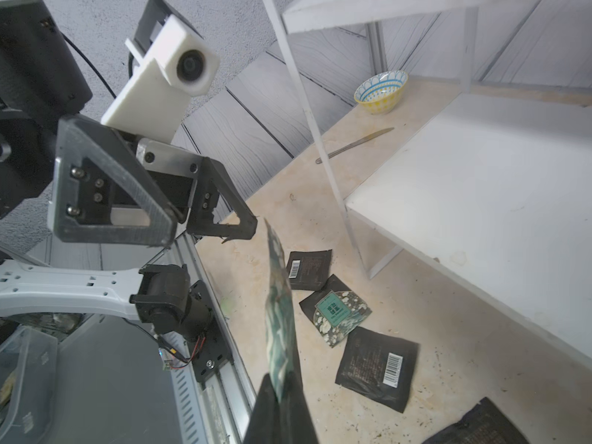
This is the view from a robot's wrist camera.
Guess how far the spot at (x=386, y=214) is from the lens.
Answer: 252 millimetres.
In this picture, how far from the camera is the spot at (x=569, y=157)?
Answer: 215 millimetres.
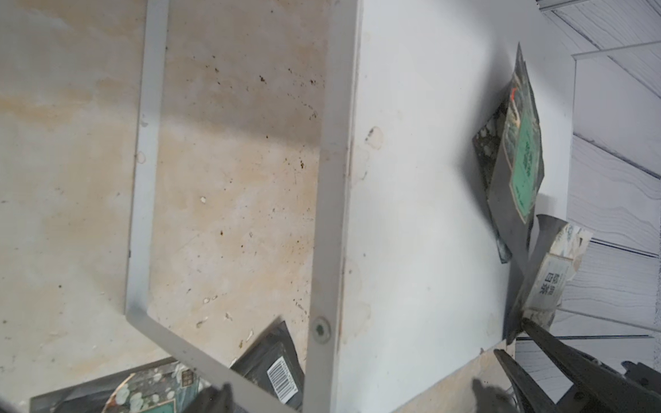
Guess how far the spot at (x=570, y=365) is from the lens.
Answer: 232 millimetres.
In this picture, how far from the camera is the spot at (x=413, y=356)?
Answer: 154 millimetres.
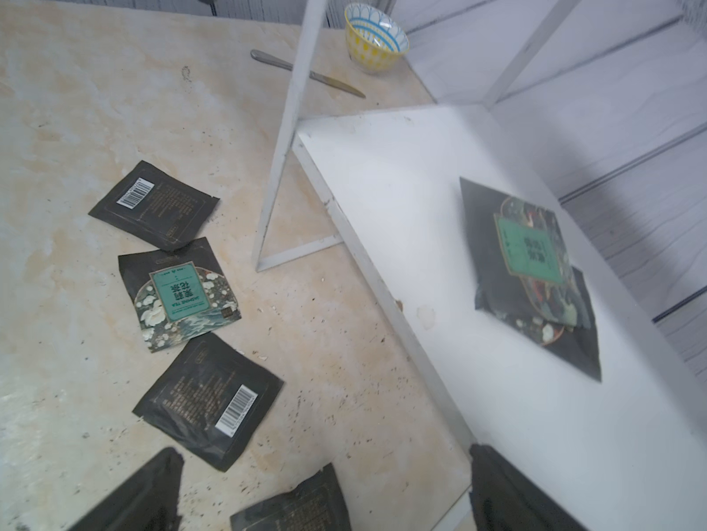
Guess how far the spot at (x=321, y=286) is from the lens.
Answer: 317 millimetres.
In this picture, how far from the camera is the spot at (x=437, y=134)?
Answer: 224 millimetres.
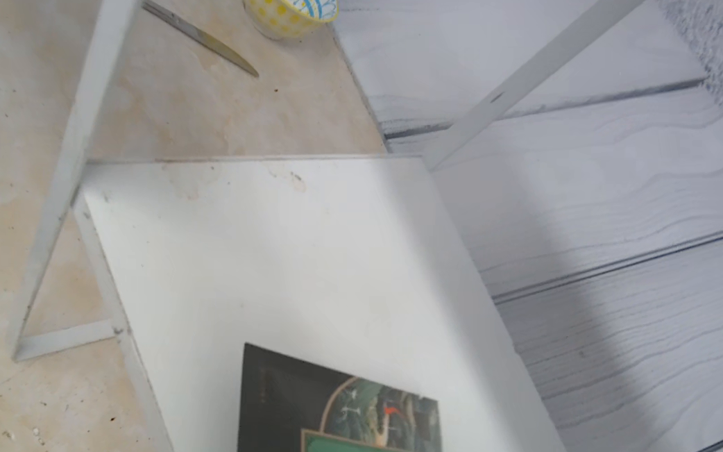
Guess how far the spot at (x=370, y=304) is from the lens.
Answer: 192 millimetres.
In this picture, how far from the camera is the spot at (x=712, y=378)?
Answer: 468 millimetres.
